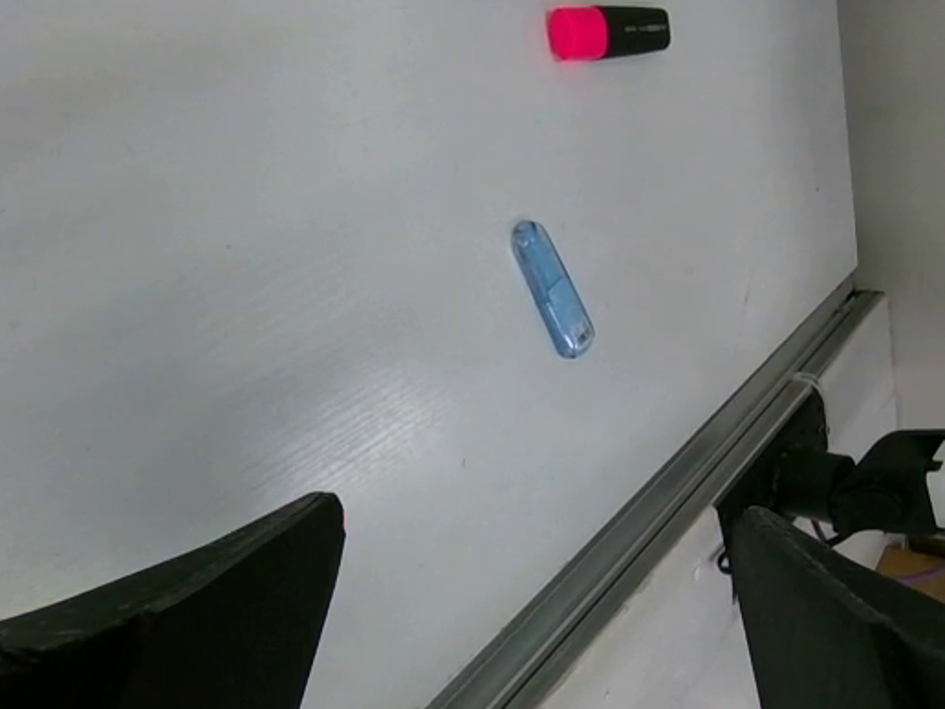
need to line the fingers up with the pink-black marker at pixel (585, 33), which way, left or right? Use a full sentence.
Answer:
The lateral correction needed for the pink-black marker at pixel (585, 33) is to the right.
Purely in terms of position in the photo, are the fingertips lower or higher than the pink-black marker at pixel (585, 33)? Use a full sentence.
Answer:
The fingertips are lower in the photo.
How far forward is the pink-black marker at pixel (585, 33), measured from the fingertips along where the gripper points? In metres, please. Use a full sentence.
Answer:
The approach depth from the fingertips to the pink-black marker at pixel (585, 33) is about 0.338 m.
